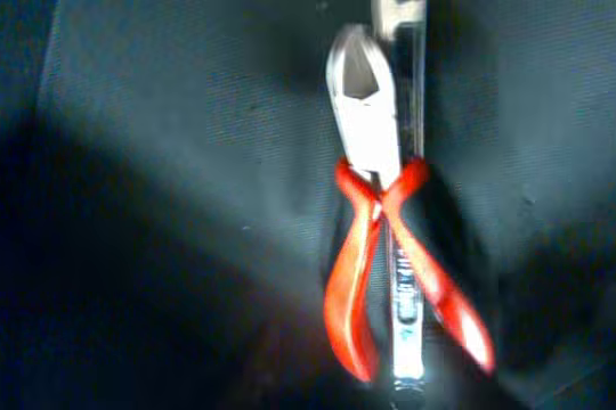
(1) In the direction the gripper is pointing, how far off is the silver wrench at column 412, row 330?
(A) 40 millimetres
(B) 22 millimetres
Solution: B
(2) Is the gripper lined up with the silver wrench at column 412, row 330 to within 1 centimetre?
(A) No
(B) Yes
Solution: A
